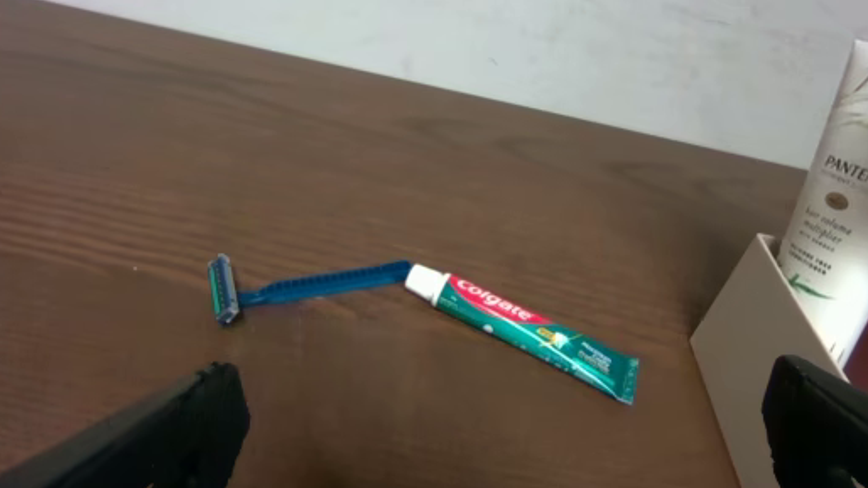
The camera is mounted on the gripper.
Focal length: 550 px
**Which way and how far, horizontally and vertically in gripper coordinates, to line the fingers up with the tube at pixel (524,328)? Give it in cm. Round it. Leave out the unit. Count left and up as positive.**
-2, -14

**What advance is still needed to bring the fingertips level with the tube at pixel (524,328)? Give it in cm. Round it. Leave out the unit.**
18

